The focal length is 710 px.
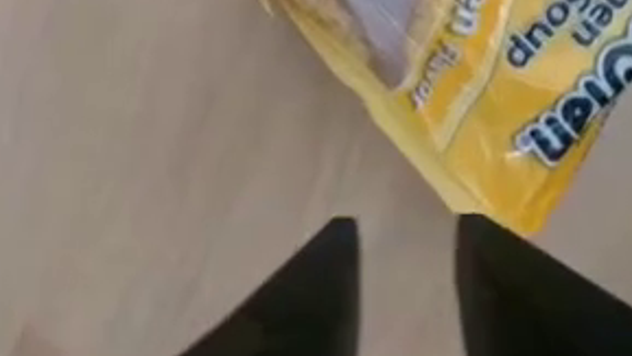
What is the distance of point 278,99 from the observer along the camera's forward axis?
0.693 ft

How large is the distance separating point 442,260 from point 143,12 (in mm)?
118

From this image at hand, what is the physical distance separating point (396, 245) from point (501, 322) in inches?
5.39

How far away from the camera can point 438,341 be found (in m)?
0.227

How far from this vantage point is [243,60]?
0.685ft

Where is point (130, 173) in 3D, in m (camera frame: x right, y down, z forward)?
(-0.056, -0.002, 0.213)

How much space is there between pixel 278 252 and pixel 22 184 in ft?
0.259

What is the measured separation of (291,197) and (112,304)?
0.209 ft

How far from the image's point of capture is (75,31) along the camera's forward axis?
0.205 m

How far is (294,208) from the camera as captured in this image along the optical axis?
0.713ft

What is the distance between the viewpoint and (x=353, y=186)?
0.711 ft

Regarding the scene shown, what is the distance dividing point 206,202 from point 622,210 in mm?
130

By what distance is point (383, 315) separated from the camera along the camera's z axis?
0.736ft

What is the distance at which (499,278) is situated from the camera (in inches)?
3.30

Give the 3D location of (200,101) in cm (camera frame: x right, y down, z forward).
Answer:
(-3.4, -2.3, 21.0)

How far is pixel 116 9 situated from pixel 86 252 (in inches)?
2.88

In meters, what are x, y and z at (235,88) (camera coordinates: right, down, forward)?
(-0.024, -0.027, 0.210)

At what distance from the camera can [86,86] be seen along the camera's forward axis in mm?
208
